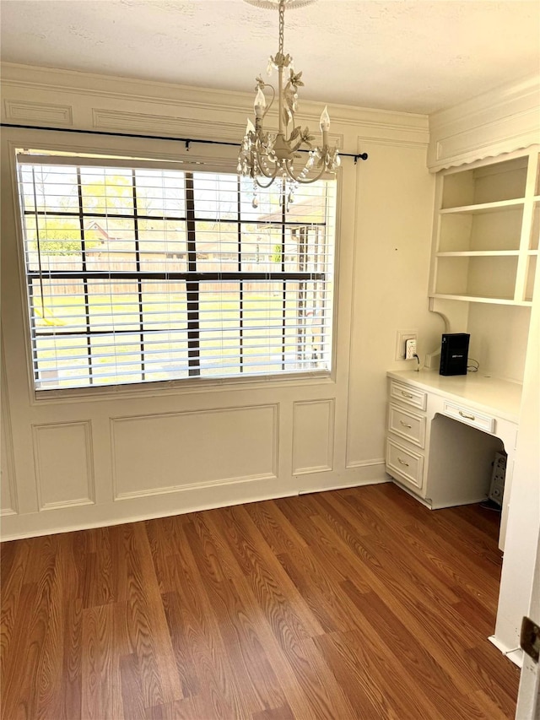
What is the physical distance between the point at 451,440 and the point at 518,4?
2366mm

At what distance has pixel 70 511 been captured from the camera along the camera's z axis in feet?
9.70

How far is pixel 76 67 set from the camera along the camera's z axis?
8.32 feet

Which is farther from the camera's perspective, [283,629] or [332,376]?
[332,376]

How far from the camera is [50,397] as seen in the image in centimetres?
283

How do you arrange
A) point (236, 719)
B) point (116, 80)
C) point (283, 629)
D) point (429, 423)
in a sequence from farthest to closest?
point (429, 423) → point (116, 80) → point (283, 629) → point (236, 719)

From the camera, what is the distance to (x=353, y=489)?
3572mm

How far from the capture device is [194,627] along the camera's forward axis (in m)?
2.18

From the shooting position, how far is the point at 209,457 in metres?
3.22

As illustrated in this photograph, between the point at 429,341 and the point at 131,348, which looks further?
the point at 429,341

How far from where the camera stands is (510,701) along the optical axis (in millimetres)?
1794

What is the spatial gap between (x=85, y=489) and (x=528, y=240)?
3029 mm

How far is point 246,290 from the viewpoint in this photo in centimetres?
314

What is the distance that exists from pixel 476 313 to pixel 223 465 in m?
2.16

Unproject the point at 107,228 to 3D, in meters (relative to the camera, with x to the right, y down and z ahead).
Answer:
(-0.95, -0.77, 2.80)

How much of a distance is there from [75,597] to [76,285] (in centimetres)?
167

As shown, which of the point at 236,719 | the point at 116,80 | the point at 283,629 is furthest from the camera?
the point at 116,80

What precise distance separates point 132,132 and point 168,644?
266 centimetres

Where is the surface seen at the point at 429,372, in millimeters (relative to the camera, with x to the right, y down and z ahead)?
(1177, 93, 3518)

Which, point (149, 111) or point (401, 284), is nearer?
point (149, 111)

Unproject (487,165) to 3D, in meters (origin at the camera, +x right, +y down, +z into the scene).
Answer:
(1.43, -1.27, 3.13)

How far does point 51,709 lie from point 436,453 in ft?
8.15

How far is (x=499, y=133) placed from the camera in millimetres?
2797
